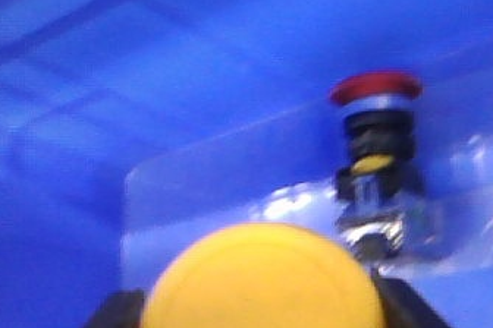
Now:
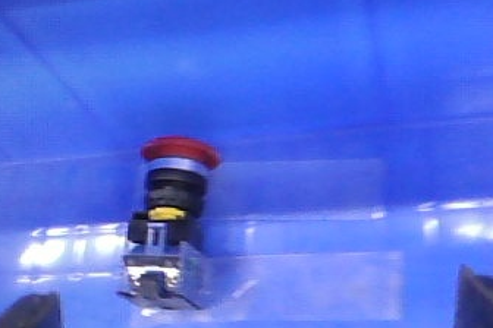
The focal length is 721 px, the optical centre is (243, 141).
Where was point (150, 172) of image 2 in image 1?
[345, 119]
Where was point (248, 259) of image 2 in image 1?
[484, 193]
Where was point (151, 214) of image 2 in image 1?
[356, 168]
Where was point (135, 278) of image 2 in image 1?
[355, 243]
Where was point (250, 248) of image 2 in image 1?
[483, 178]
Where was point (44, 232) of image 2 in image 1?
[260, 201]
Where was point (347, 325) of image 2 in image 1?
out of view
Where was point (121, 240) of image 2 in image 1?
[333, 201]
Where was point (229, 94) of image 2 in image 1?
[413, 9]
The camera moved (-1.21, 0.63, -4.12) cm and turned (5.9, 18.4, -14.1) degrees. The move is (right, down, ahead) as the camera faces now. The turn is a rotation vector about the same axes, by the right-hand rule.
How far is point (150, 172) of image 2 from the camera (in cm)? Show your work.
Match in image 1: (345, 119)
Lens distortion: small
Corrected for the turn = (345, 119) rotated by (-5.9, -18.4, 14.1) degrees = (107, 190)
Disparity in x = 107 - 150 = -43 px
Pixels from centre = 107 - 243 = -136 px
Depth = (focal length * move right - pixels from centre * move ahead) / disparity = (721 * (-1.21) - (-136) * (-4.12)) / (-43) = (-872.41 - 560.32) / (-43) = -1432.73 / (-43) = 33.3 cm
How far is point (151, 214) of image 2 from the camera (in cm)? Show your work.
Match in image 1: (356, 168)
Lens distortion: small
Corrected for the turn = (356, 168) rotated by (-5.9, -18.4, 14.1) degrees = (105, 241)
Disparity in x = 105 - 151 = -46 px
Pixels from centre = 105 - 243 = -138 px
Depth = (focal length * move right - pixels from centre * move ahead) / disparity = (721 * (-1.21) - (-138) * (-4.12)) / (-46) = (-872.41 - 568.56) / (-46) = -1440.97 / (-46) = 31.3 cm
